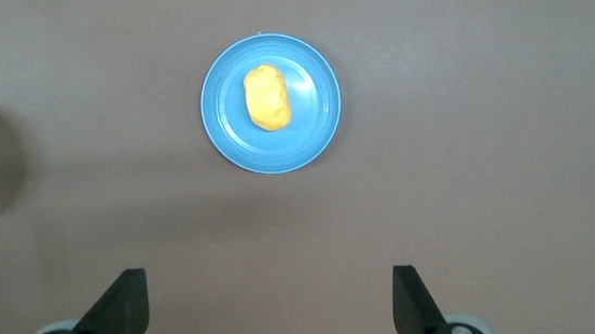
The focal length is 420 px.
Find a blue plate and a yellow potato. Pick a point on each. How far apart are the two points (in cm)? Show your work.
Blue plate: pixel (253, 148), depth ≈ 59.9 cm
Yellow potato: pixel (265, 83), depth ≈ 55.5 cm
Gap in the image plane ≈ 9.1 cm
Depth gap = 59.9 - 55.5 = 4.4 cm
Distance = √(gap in the image plane² + depth gap²) = √(9.1² + 4.4²) = 10.1 cm
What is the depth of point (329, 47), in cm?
60.0
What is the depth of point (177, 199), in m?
0.616
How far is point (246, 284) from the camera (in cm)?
61.7
